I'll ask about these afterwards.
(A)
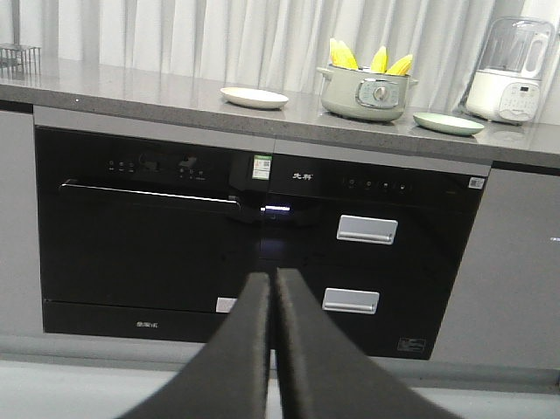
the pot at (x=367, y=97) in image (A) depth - 1.17 m.
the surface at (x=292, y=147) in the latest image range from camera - 1.13 m.
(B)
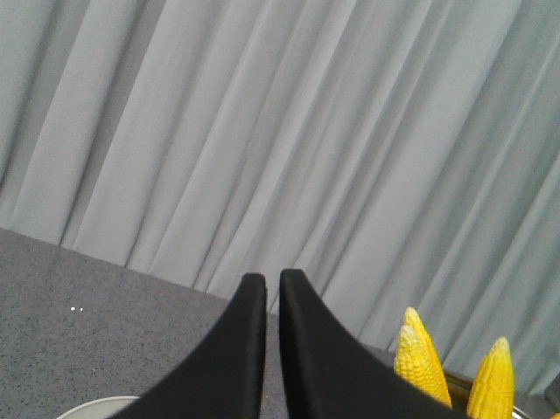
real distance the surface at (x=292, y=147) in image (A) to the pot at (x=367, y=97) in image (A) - 0.25 m.
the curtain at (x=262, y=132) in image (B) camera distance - 0.80 m.
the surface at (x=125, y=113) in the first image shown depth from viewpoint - 1.07 m.
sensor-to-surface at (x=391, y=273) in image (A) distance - 1.29 m.
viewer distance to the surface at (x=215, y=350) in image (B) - 0.08 m.
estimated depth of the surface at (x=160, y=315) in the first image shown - 1.28 m.
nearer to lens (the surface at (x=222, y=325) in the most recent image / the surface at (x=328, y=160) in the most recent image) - The surface at (x=222, y=325) in the most recent image.
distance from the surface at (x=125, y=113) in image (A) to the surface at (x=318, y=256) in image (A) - 0.65 m.
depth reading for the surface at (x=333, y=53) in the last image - 0.77 m.
